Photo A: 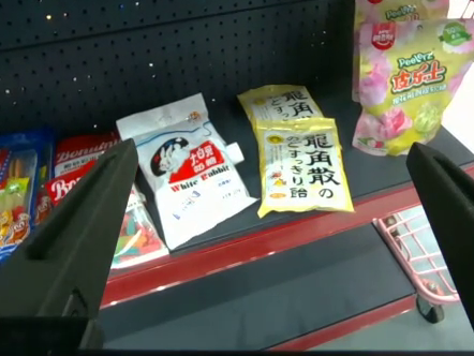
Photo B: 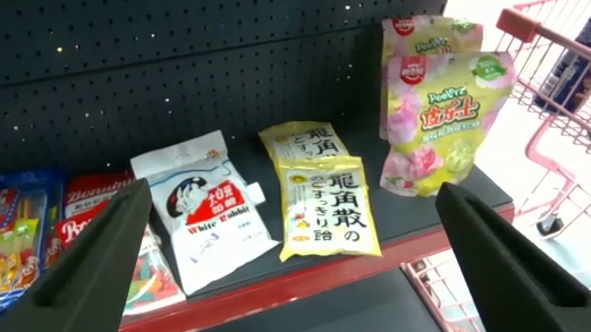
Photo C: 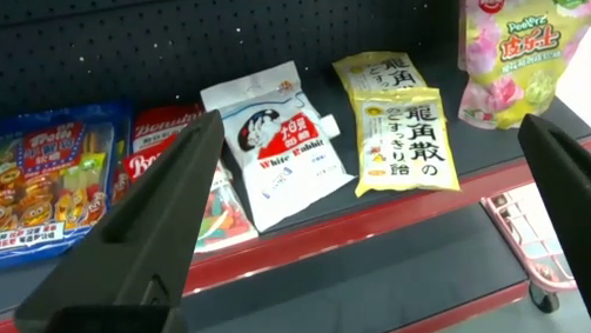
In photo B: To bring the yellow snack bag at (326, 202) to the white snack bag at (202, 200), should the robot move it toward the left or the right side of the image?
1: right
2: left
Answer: 2
